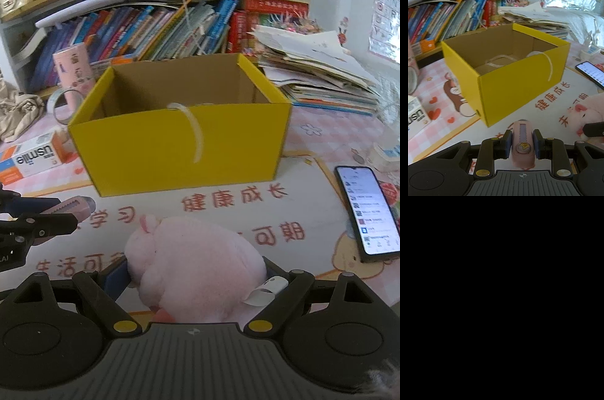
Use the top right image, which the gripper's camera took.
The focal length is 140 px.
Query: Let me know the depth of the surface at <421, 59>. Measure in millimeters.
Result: About 470 mm from the camera.
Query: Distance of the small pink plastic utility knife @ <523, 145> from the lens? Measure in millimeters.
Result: Approximately 121 mm.
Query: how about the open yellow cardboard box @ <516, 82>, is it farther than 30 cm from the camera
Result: no
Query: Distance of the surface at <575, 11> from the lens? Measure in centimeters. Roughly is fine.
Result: Close to 131 cm.
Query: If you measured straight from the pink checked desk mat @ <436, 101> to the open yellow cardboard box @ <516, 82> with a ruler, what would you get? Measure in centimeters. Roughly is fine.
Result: Just about 21 cm.
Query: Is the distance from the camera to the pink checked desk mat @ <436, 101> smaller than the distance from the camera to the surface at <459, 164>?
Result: no
